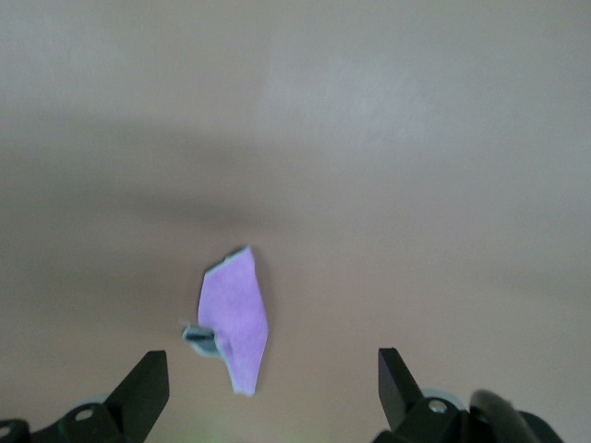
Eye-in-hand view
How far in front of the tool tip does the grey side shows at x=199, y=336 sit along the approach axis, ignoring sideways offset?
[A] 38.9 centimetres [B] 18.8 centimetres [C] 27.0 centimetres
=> A
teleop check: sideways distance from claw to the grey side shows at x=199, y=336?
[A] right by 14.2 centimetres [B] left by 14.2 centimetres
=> B
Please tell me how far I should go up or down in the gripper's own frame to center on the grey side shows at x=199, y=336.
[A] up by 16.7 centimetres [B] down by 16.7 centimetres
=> B
